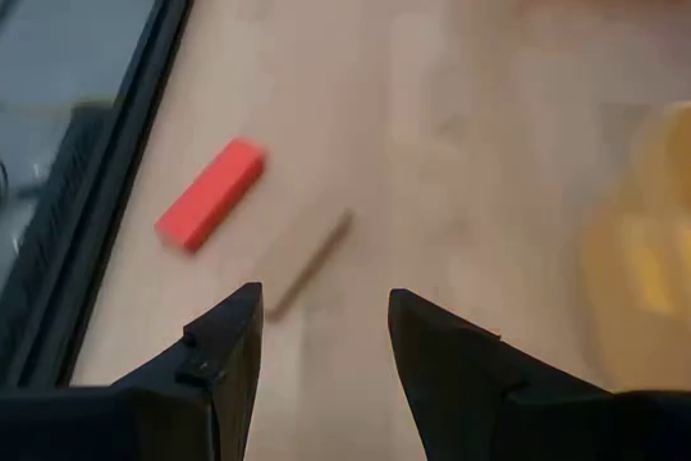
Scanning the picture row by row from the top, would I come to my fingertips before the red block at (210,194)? No.
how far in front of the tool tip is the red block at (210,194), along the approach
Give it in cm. 13.3 cm.
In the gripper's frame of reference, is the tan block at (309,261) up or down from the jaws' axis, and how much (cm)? 3.8 cm down.
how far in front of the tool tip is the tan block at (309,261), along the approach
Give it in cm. 11.6 cm.
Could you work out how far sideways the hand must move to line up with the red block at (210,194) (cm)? 6.1 cm to the left.
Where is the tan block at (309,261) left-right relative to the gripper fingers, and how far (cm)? 0.5 cm to the left.
